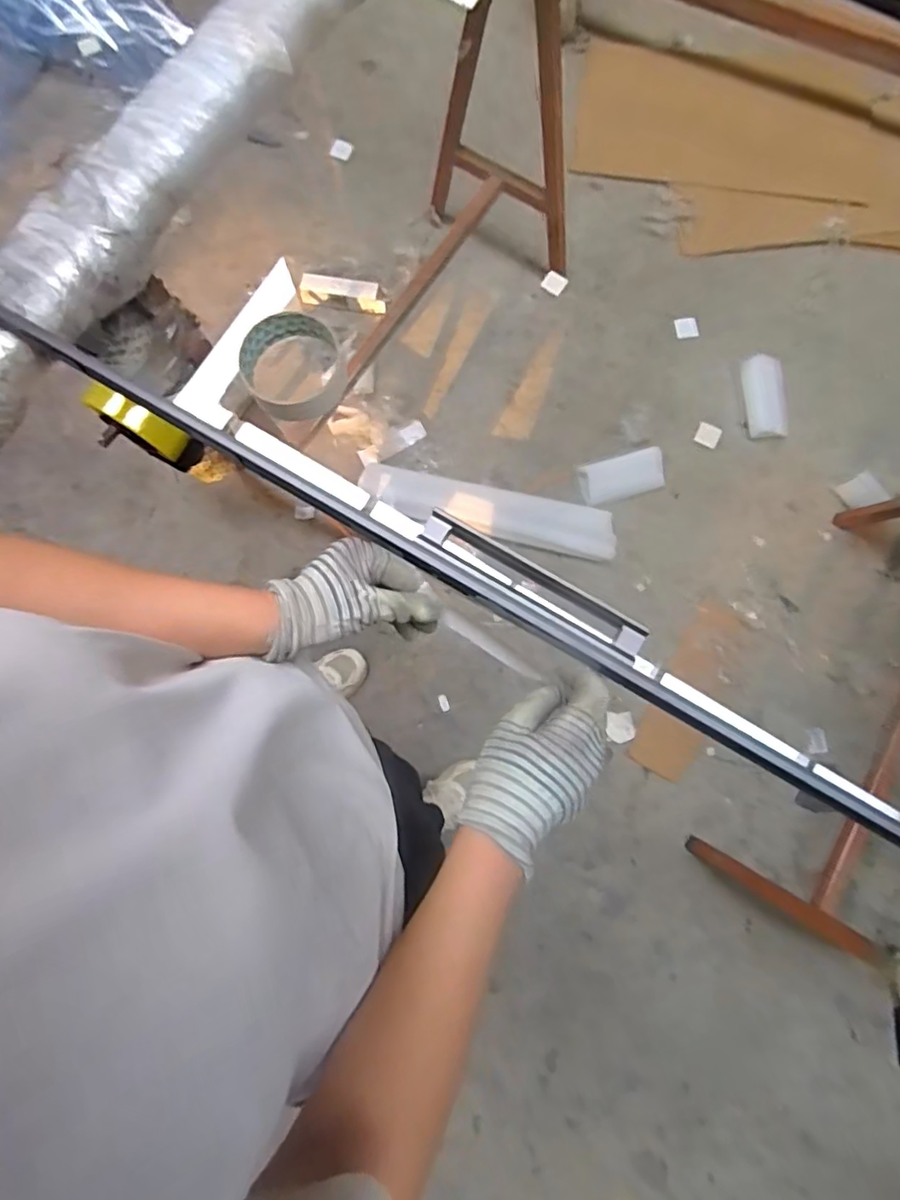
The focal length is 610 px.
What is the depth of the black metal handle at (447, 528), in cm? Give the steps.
Edge pixels: (425, 523), (640, 649)
Real size ≈ 19.3 cm
Apparent size = √((640 − 425)² + (649 − 523)²) = 249 px
Depth = focal length × real size / apparent size = 610 × 19.3 / 249 = 47.3 cm
